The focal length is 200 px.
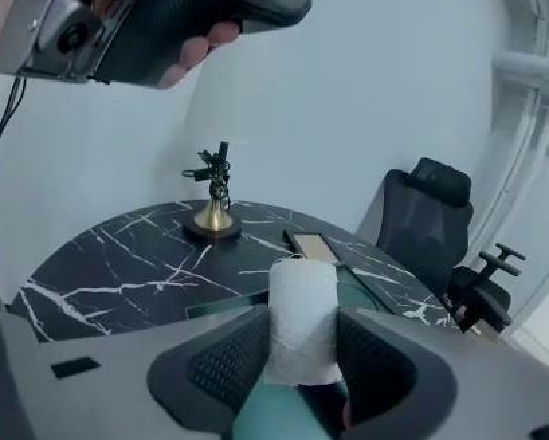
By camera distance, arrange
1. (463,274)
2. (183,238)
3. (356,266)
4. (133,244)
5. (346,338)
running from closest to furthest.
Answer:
(346,338) < (133,244) < (183,238) < (356,266) < (463,274)

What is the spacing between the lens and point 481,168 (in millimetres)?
1209

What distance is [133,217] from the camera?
0.396m

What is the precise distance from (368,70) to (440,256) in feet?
3.202

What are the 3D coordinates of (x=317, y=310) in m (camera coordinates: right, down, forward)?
(0.022, 0.050, 0.104)

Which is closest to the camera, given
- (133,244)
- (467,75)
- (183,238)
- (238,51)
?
(238,51)

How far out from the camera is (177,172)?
0.568 metres

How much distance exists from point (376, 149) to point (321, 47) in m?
0.506

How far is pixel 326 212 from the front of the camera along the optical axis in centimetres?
90.6

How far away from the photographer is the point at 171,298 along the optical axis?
0.889 feet

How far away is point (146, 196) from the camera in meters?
0.566

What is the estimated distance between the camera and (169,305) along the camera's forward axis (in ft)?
0.856

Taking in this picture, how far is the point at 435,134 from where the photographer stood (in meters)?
0.885

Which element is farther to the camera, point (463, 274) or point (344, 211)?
point (463, 274)

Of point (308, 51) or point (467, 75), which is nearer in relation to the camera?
point (308, 51)

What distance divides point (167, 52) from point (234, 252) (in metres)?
0.349

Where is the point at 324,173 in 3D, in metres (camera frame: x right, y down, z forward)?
(0.200, -0.188, 0.783)

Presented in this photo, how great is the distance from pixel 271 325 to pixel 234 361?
35 mm

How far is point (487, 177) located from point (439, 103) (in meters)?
1.090

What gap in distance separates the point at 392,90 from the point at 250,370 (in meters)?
0.985

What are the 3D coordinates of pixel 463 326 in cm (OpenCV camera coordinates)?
(83.7, 51.8, 62.9)

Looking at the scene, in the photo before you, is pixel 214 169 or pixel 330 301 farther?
pixel 214 169

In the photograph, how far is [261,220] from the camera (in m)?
0.535
